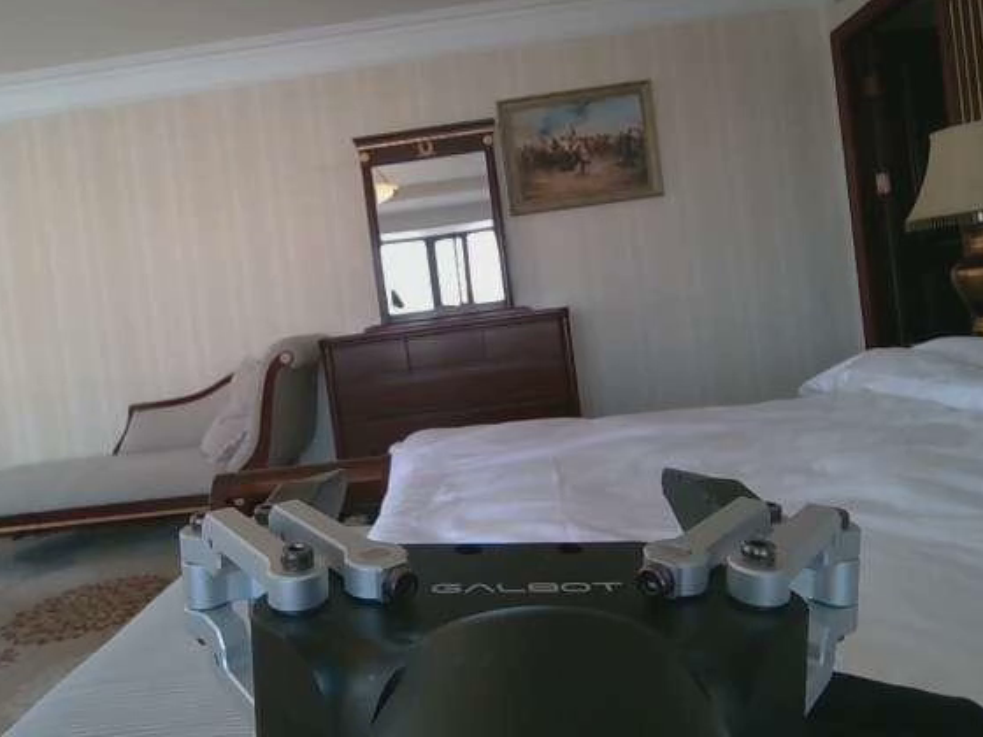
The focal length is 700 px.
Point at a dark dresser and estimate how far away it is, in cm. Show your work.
Location: (497, 367)
Opposite edges: (330, 398), (573, 362)
Size in pixels = sqrt((573 - 330)^2 + (398 - 362)^2) = 246 px
Actual size: about 113.8 cm
Distance = focal length * actual size / size in pixels = 700 * 113.8 / 246 = 323.8 cm
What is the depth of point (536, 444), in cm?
139.3
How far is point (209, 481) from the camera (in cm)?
307.9
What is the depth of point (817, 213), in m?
3.621
